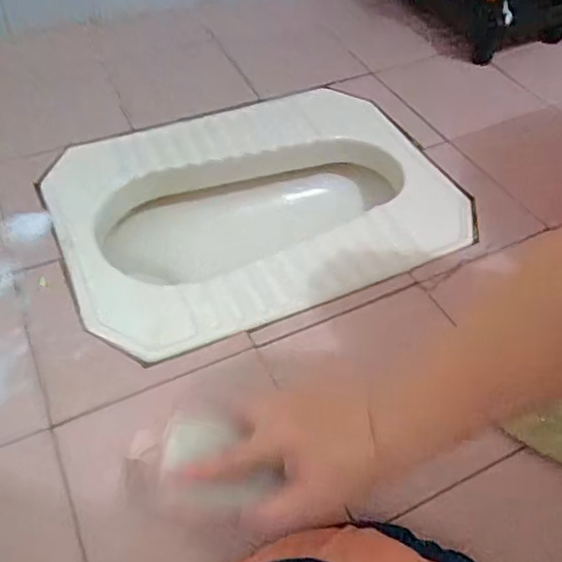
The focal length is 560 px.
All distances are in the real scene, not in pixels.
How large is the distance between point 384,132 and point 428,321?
0.330 metres

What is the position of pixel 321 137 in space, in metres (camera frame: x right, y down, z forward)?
(0.058, -0.204, 0.792)

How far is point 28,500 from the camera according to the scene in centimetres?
46.1

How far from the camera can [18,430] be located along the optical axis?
0.498 metres

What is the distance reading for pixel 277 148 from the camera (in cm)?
78.8

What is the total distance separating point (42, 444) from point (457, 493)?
0.365 metres

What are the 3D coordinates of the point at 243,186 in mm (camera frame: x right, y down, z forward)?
(-53, -134, 788)

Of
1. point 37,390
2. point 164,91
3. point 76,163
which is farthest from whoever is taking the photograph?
point 164,91

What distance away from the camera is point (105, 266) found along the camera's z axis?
62.4cm

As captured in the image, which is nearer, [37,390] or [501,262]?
[37,390]

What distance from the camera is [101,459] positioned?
19.28 inches

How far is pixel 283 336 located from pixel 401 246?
0.195 metres

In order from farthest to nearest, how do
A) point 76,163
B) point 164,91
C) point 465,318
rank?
point 164,91 → point 76,163 → point 465,318

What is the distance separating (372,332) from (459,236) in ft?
0.604

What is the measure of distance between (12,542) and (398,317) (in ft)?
1.332

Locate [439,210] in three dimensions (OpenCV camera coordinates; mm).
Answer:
(197, -87, 692)

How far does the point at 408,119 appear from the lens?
809 millimetres

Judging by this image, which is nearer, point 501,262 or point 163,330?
point 163,330

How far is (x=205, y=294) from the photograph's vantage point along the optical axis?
23.88 inches

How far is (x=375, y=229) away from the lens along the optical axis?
26.52 inches

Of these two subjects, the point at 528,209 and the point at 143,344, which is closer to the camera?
the point at 143,344

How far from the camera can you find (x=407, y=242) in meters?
0.663

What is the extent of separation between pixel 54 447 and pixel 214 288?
8.81 inches
